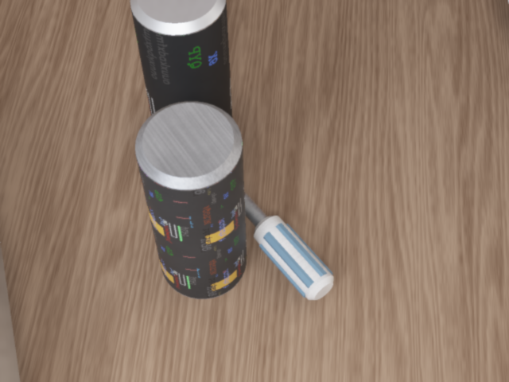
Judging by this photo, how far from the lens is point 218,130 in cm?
42.9

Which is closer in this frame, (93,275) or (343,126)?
(93,275)

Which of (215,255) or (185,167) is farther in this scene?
(215,255)

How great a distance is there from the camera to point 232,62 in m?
0.624

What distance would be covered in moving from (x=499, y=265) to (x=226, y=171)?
0.691 ft

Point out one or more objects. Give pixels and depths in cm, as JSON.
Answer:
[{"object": "can", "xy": [195, 196], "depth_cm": 42.2}]

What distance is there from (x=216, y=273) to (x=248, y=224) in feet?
0.214

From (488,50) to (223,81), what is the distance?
0.718ft

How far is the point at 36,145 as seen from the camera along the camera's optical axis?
58.8 centimetres

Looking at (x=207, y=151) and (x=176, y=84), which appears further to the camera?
(x=176, y=84)

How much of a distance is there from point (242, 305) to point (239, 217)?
0.078m

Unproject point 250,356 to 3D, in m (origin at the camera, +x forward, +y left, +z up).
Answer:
(0.508, 0.003, -0.097)

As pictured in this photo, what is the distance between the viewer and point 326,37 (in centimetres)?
63.5

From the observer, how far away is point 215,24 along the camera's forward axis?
1.558 feet

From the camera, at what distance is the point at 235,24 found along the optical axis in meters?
0.643

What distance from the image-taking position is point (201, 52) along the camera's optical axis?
484 mm

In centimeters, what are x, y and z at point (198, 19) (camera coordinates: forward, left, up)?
(46.7, 3.0, 9.2)

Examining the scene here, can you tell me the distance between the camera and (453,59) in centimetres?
62.4
